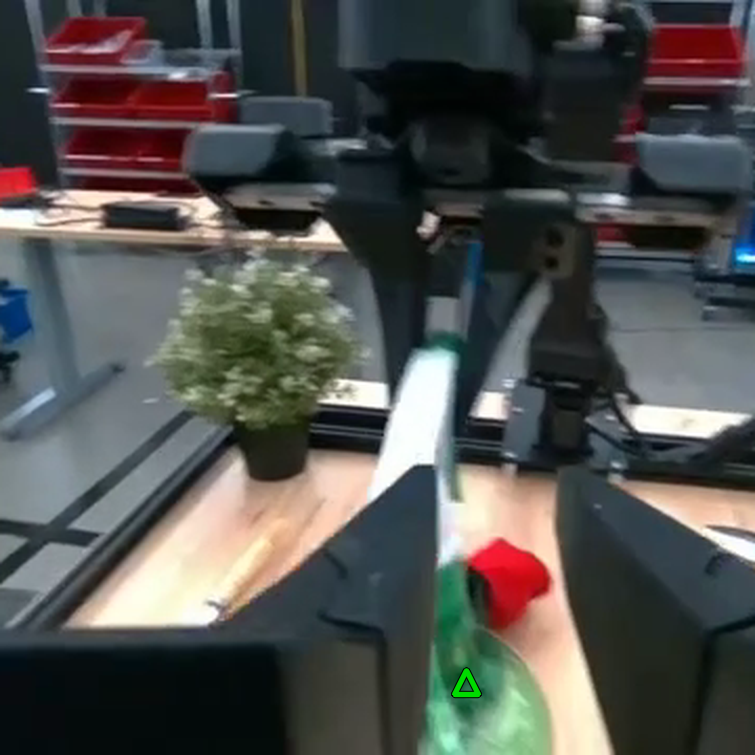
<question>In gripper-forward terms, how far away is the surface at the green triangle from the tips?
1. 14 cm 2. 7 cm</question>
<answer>2.</answer>
